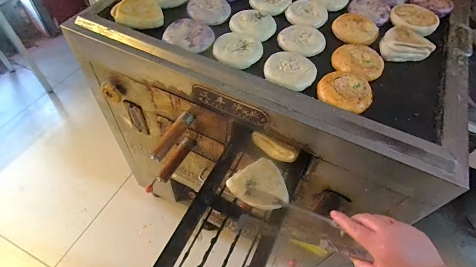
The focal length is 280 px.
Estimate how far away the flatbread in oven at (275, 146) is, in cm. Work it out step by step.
Endpoints: (251, 138), (297, 157)
Physical span ≈ 10.8 cm
Apparent span = √((297 - 251)² + (157 - 138)²) = 50 px
Depth = focal length · physical span / apparent span = 280 · 10.8 / 50 = 60.5 cm
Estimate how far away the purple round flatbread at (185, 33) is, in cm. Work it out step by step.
Endpoints: (168, 26), (213, 43)
Physical span ≈ 10.3 cm
Apparent span = √((213 - 168)² + (43 - 26)²) = 48 px
Depth = focal length · physical span / apparent span = 280 · 10.3 / 48 = 60.1 cm
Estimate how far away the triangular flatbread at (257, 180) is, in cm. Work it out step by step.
Endpoints: (233, 195), (278, 168)
Physical span ≈ 10.3 cm
Apparent span = √((278 - 233)² + (195 - 168)²) = 52 px
Depth = focal length · physical span / apparent span = 280 · 10.3 / 52 = 55.5 cm
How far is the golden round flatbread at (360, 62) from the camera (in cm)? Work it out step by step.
Endpoints: (333, 52), (384, 69)
Physical span ≈ 11.2 cm
Apparent span = √((384 - 333)² + (69 - 52)²) = 54 px
Depth = focal length · physical span / apparent span = 280 · 11.2 / 54 = 58.1 cm
